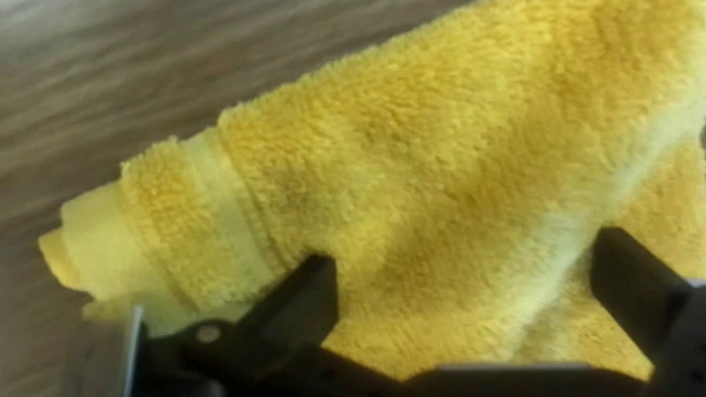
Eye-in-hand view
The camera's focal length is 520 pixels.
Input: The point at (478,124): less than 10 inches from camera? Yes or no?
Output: yes
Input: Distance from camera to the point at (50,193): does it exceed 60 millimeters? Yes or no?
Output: yes
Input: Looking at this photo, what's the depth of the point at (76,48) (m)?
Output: 0.128 meters
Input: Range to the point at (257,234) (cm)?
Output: 13.1 centimeters
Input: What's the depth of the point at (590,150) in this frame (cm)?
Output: 13.1 centimeters
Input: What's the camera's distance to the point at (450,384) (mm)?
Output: 87 millimeters
